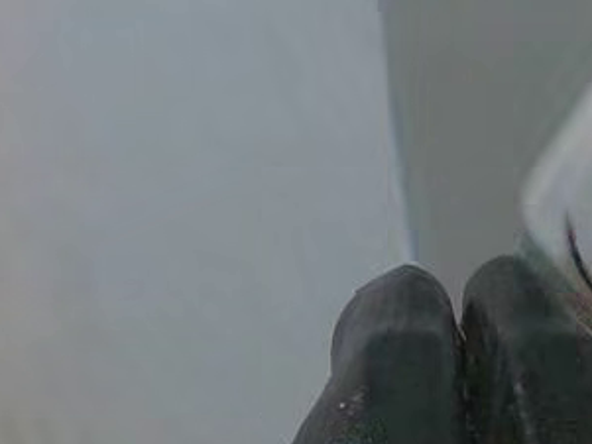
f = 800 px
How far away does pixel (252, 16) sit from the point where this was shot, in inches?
6.6 in

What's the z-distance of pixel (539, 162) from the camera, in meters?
0.105 m

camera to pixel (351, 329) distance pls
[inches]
3.4 in

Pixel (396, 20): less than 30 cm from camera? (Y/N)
Y

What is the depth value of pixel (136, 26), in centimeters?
21.0 cm

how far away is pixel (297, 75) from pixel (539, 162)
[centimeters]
6.4 cm

